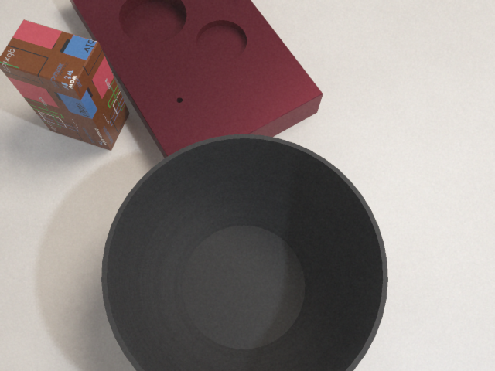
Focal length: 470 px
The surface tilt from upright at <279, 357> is 42°.
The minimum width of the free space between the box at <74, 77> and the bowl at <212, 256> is 6.5 centimeters.
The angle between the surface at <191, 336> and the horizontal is 45°.
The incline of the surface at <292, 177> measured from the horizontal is 75°.
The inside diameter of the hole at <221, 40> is 3.8 centimeters.
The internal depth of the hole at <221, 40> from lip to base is 0.6 centimeters.
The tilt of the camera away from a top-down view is 21°.
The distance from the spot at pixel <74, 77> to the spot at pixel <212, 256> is 14.0 centimeters.
